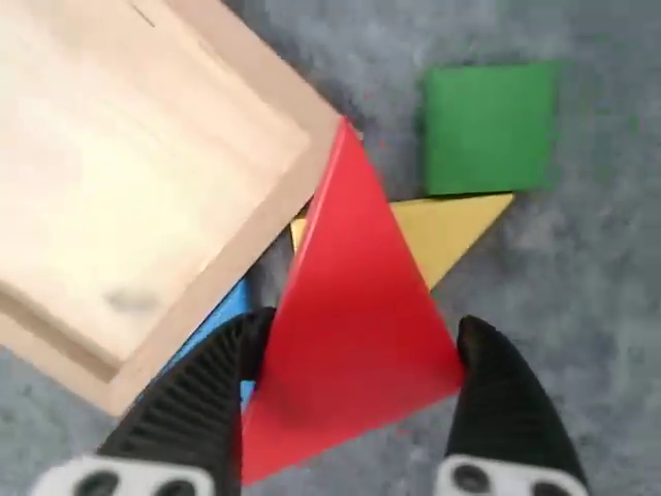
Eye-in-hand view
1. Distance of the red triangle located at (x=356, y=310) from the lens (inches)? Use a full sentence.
Looking through the camera, the red triangle located at (x=356, y=310) is about 4.4 in away.
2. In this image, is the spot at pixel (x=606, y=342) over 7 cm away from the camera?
Yes
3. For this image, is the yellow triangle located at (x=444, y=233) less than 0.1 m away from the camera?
No
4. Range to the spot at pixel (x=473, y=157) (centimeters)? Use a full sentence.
The camera is separated from the spot at pixel (x=473, y=157) by 13.8 cm.
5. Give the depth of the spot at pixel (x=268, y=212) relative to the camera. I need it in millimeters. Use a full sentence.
The spot at pixel (x=268, y=212) is at a depth of 146 mm.
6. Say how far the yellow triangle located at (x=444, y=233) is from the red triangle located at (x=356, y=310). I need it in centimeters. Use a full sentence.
Taking depth into account, the yellow triangle located at (x=444, y=233) and the red triangle located at (x=356, y=310) are 4.7 cm apart.
